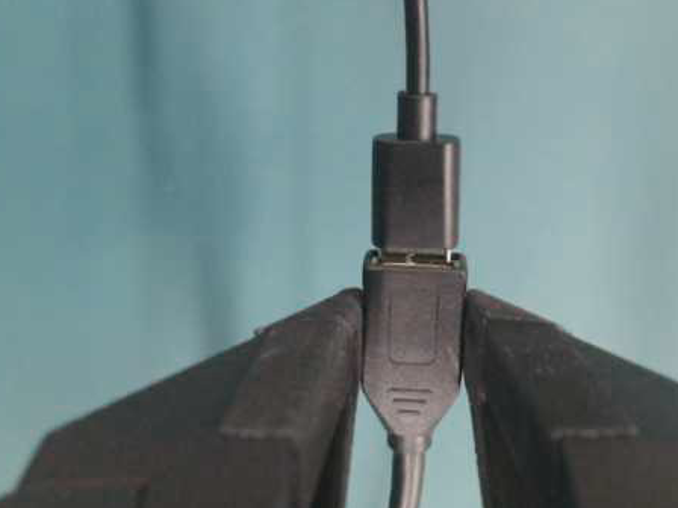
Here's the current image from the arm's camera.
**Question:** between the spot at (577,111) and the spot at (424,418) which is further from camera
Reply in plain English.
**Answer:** The spot at (577,111) is deeper.

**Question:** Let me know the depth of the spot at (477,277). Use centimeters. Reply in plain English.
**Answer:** 21.8 cm from the camera.

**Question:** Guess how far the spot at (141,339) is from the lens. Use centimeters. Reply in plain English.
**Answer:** It's roughly 20.6 cm from the lens.

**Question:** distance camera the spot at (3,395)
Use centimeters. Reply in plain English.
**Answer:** Around 20.3 cm.

